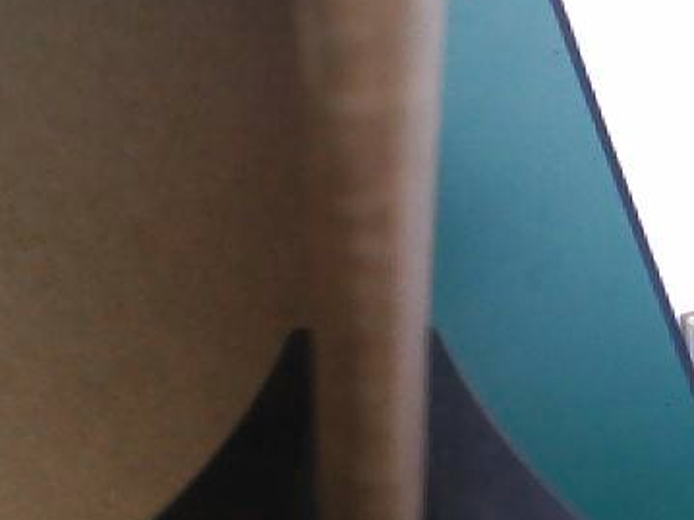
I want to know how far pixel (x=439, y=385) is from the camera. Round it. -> 10cm
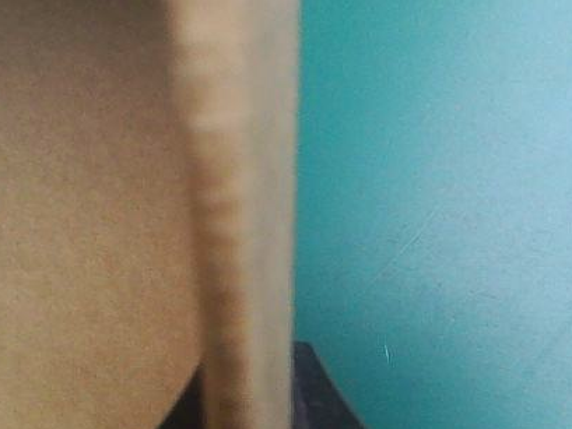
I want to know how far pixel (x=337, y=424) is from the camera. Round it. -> 9cm
